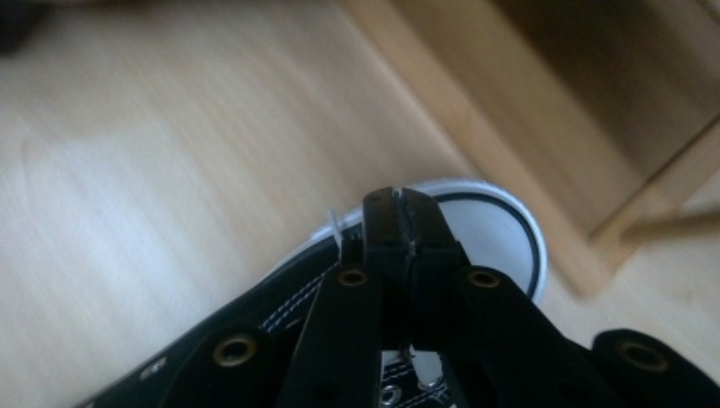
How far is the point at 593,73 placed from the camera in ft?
0.72

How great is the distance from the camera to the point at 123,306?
162mm

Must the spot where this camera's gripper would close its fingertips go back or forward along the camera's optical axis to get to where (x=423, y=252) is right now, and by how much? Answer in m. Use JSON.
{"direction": "back", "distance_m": 0.034}

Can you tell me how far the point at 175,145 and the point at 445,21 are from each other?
0.16 m

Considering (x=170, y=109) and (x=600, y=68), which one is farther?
(x=600, y=68)

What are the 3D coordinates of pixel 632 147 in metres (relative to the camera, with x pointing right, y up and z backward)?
(0.157, 0.032, -0.211)

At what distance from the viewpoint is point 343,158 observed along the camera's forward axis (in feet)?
0.63

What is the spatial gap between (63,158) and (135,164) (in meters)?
0.03

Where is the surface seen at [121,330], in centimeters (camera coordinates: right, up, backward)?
(-10.4, -5.6, -16.0)

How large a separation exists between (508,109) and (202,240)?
174 mm

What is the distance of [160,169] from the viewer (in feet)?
0.58

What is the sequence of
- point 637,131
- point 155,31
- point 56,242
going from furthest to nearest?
1. point 637,131
2. point 155,31
3. point 56,242

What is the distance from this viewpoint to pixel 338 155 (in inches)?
7.51

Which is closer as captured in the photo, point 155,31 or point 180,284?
point 180,284

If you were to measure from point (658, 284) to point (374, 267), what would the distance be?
202mm

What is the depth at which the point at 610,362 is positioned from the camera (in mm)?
55

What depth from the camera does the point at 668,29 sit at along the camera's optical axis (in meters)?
0.23

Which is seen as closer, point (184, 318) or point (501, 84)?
point (184, 318)

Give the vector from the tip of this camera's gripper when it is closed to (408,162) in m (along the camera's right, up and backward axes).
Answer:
(0.017, 0.028, -0.083)

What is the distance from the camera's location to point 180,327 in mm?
164

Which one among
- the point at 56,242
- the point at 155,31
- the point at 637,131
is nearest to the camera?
the point at 56,242

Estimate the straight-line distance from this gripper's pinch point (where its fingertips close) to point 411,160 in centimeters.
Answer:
9.0

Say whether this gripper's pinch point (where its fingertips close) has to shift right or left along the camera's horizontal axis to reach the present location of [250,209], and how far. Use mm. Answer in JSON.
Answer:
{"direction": "left", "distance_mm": 62}

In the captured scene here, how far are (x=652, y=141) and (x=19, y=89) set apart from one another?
33.7cm

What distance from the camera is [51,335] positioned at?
0.16 meters

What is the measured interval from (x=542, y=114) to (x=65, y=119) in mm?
247

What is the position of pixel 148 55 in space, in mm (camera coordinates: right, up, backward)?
(-109, 76, -189)
